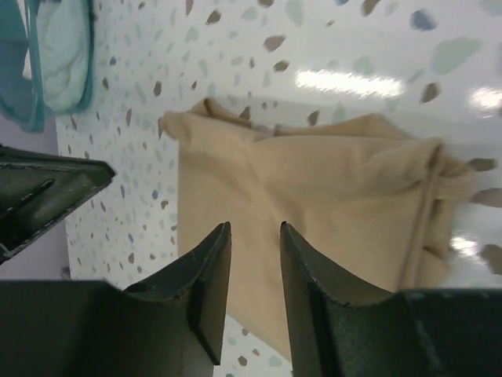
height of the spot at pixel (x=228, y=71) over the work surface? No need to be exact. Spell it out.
Zero inches

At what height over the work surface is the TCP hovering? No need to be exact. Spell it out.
Four inches

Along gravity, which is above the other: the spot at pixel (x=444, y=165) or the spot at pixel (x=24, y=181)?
The spot at pixel (x=24, y=181)

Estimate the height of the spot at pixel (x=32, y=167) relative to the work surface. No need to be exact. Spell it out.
Six inches

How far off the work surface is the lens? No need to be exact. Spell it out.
Nine inches

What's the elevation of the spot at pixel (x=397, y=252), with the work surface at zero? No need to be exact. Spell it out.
One inch

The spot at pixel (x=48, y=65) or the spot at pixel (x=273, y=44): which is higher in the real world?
The spot at pixel (x=48, y=65)

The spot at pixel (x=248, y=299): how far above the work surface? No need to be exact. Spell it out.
One inch

